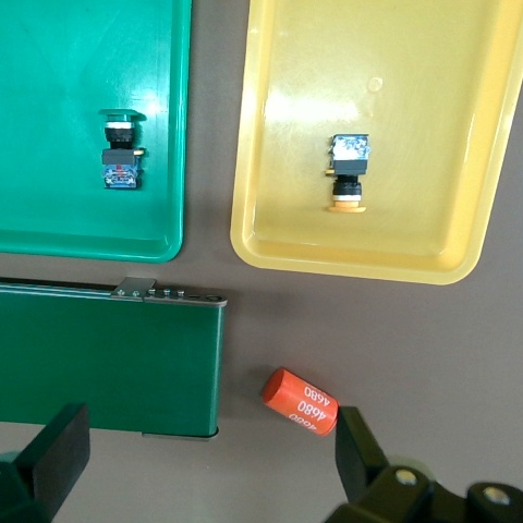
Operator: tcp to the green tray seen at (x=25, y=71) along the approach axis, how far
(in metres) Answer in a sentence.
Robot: Ignoring sideways offset, the green tray seen at (x=25, y=71) is ahead of the fingertips along the gripper's axis by 0.294 metres.
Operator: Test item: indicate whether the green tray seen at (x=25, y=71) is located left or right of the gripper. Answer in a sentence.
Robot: With respect to the fingers, the green tray seen at (x=25, y=71) is located on the left.
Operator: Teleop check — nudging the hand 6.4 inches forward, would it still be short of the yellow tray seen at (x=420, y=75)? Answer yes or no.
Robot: Yes.
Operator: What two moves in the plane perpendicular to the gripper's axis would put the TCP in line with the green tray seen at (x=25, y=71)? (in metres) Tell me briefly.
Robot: It's 0.211 metres left and 0.224 metres up.
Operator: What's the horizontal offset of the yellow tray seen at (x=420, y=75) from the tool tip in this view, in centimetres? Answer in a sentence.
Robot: Laterally, the yellow tray seen at (x=420, y=75) lies away from the gripper tips by 19.1 centimetres right.
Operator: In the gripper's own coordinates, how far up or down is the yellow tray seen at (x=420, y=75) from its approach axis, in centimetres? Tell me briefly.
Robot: Move 21.8 centimetres up.
